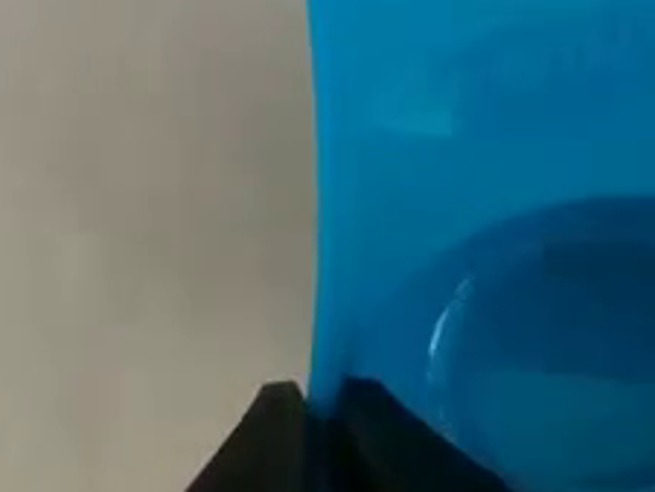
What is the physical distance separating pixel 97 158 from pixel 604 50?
2.76 inches

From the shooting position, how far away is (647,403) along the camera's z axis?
12.9cm

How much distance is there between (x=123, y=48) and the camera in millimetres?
131

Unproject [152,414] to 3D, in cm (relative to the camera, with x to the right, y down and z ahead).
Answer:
(-2.8, 2.7, 14.6)

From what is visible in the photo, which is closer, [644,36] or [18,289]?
[644,36]

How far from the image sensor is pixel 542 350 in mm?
130

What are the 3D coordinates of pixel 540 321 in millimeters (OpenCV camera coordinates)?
(28, 10, 129)

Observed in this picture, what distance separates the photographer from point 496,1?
0.393ft

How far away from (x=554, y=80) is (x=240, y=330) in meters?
0.056

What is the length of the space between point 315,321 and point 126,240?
31 mm

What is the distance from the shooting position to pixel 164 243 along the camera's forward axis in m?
0.137

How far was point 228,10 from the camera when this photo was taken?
12.6cm

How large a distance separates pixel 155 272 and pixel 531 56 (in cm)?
6.1

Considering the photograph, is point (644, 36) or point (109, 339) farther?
point (109, 339)

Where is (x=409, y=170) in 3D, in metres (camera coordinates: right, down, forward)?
(0.010, -0.010, 0.127)

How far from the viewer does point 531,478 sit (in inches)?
5.26

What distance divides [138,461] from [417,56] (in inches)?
3.02

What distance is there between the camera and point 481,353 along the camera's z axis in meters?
0.132

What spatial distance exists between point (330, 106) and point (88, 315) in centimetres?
5.0

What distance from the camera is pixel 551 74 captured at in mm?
121
